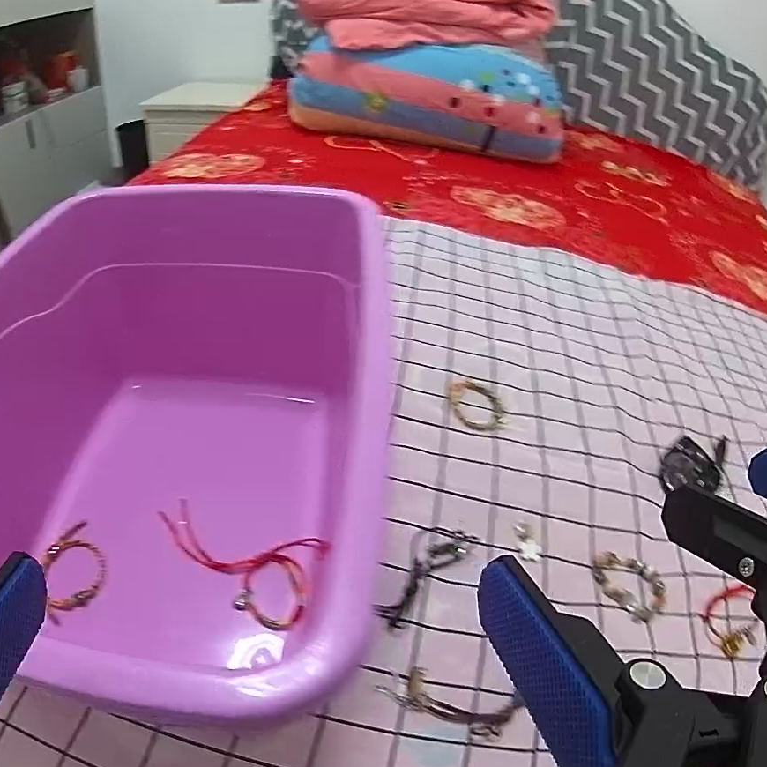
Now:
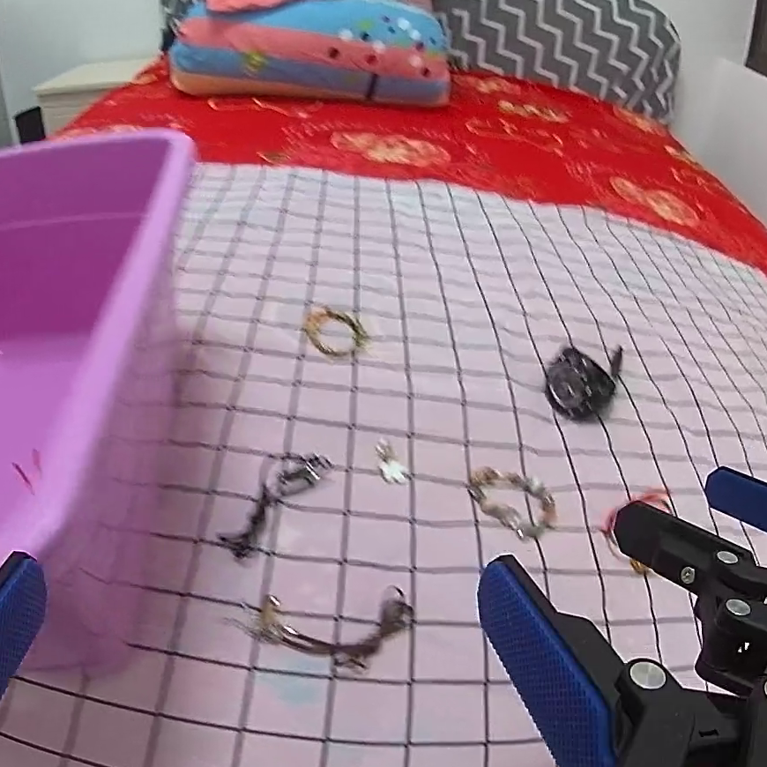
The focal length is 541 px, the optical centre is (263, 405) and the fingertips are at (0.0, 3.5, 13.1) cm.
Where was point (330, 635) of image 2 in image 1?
[469, 704]
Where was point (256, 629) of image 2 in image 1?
[404, 697]
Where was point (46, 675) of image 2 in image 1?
[193, 733]
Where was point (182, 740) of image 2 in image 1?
out of view
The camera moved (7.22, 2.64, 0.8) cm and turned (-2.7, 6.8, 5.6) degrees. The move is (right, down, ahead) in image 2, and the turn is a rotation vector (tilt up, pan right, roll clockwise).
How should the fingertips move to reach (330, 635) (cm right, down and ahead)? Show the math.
Same point in image 1: (469, 704)
Lens distortion: too large to triangulate
Depth by eye ≈ 30.0 cm
Right of the camera ≈ 4.0 cm
Down from the camera ≈ 13.6 cm
From the fingertips = (right, down, depth) - fingertips = (4.0, 13.6, 30.0) - (0.0, 3.5, 13.1) = (4.0, 10.1, 16.9) cm
Between the fingers? no
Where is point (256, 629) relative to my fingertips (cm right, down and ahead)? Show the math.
Same point in image 1: (404, 697)
Lens distortion: too large to triangulate
Depth by eye ≈ 30.2 cm
Right of the camera ≈ -0.4 cm
Down from the camera ≈ 13.3 cm
From the fingertips = (right, down, depth) - fingertips = (-0.4, 13.3, 30.2) - (0.0, 3.5, 13.1) = (-0.4, 9.8, 17.1) cm
Between the fingers? no
